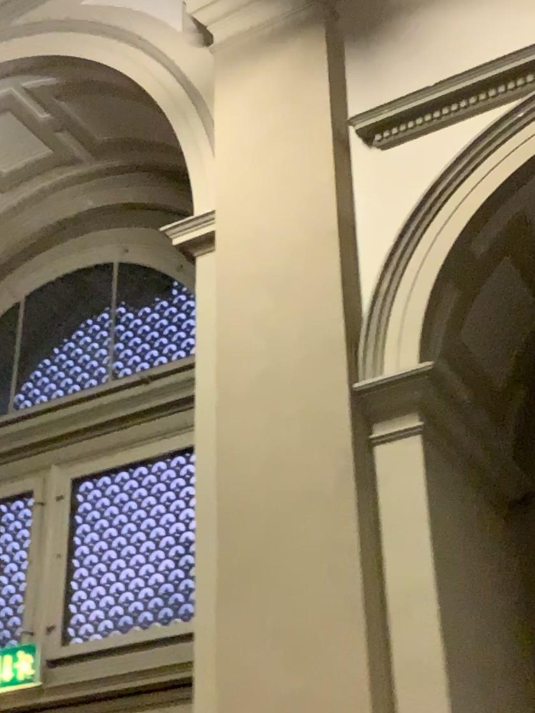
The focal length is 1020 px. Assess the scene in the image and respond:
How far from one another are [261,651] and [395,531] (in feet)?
1.87

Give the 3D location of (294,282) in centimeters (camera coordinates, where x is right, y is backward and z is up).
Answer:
(10, -379, 27)

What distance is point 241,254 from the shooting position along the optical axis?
158 inches

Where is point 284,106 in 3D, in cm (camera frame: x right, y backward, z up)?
(7, -423, 101)

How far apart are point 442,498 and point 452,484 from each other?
0.45 feet

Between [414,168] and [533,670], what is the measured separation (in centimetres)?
193

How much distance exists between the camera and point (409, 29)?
4.27m

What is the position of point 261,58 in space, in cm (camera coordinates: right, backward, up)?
(-3, -444, 126)

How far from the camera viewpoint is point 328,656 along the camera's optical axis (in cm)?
306

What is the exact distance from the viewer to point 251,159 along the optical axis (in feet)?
13.8

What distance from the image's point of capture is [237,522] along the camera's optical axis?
3.46m

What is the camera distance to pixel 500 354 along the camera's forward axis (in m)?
4.15

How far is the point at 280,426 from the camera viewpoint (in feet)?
11.6

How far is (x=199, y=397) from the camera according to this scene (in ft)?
12.5

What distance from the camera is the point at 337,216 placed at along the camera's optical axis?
3.93 m
